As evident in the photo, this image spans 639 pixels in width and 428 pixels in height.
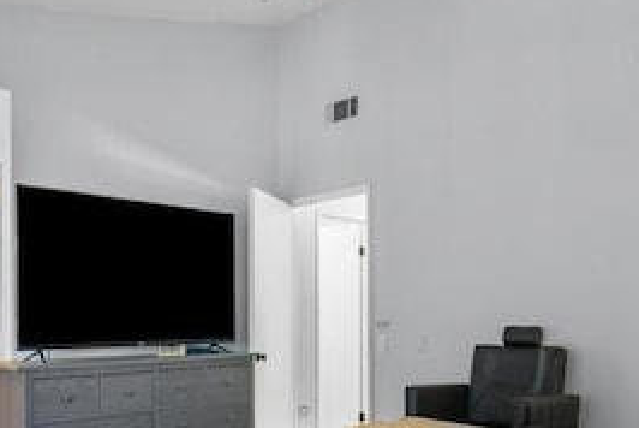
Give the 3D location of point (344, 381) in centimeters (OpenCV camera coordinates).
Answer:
(20, 142, 549)

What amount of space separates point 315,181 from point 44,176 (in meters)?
1.83

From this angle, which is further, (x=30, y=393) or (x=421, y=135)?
(x=421, y=135)

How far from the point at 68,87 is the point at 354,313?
3.00m

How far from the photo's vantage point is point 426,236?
406 cm

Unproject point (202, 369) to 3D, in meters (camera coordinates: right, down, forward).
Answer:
(-0.72, 0.96, 3.95)

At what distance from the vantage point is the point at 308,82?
16.2ft

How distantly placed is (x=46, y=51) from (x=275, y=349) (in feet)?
7.55

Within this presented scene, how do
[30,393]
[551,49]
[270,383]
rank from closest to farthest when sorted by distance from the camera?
[30,393] → [551,49] → [270,383]

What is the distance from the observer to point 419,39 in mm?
4263

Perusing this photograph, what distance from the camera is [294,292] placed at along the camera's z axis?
185 inches

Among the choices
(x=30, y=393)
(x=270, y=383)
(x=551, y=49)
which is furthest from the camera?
(x=270, y=383)

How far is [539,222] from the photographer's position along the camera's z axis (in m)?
3.58

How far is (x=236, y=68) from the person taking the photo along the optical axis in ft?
16.2

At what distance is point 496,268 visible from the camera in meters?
3.71

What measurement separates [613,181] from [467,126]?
0.89 metres

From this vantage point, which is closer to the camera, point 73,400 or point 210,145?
point 73,400

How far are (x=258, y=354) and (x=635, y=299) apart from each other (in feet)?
7.28

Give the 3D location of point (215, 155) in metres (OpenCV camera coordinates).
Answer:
(-0.74, -0.38, 4.69)

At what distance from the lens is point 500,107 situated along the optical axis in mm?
3827

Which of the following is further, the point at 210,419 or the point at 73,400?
the point at 210,419

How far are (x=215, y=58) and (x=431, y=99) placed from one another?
5.17ft

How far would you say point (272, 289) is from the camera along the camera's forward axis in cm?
451
